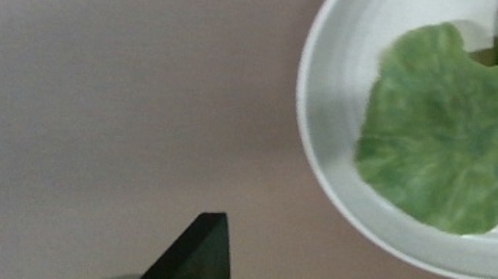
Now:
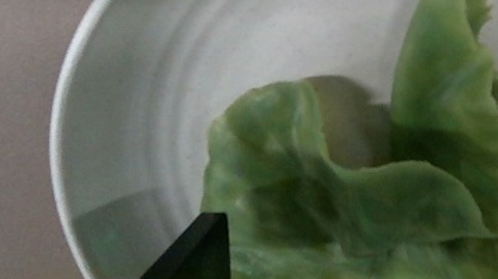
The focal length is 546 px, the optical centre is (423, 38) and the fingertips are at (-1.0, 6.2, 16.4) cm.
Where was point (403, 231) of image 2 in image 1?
out of view
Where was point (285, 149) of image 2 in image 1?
[427, 67]
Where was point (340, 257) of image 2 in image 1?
[461, 134]
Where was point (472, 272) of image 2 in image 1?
out of view
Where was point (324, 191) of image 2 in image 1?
[455, 89]
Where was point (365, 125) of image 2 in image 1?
[481, 49]
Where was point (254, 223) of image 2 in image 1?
[408, 115]
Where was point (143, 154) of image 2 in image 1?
[337, 75]
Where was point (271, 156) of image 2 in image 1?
[419, 72]
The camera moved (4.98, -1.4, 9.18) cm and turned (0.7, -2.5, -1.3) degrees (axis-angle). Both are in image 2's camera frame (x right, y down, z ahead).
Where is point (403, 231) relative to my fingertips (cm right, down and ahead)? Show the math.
Same point in image 1: out of view, so can't triangulate
Depth by eye ≈ 14.1 cm
Right of the camera = (x - centre x) × depth / focal length = (403 - 423) × 14.1 / 546 = -0.5 cm
Down from the camera = (y - centre y) × depth / focal length = (231 - 38) × 14.1 / 546 = 5.0 cm
Offset = (right, down, depth) - fingertips = (-0.5, 5.0, 14.1) - (-1.0, 6.2, 16.4) = (0.5, -1.2, -2.3) cm
Is that point where the fingertips would close? maybe
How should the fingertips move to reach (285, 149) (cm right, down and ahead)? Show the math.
Same point in image 1: (427, 67)
Lens distortion: small
With the camera's turn undone = (427, 67) rotated by (-0.7, 2.5, 1.3) degrees = (450, 74)
Disparity in x = 450 - 285 = 165 px
Pixels from centre = 450 - 423 = 27 px
Depth = (focal length × move right - pixels from centre × move ahead) / disparity = (546 × 4.98 - 27 × 9.18) / 165 = (2719.08 - 247.86) / 165 = 2471.22 / 165 = 15.0 cm
Right of the camera = (x - centre x) × depth / focal length = (285 - 423) × 15.0 / 546 = -3.8 cm
Down from the camera = (y - centre y) × depth / focal length = (149 - 38) × 15.0 / 546 = 3.0 cm
Offset = (right, down, depth) - fingertips = (-3.8, 3.0, 15.0) - (-1.0, 6.2, 16.4) = (-2.8, -3.2, -1.4) cm
Is that point where the fingertips would close? no
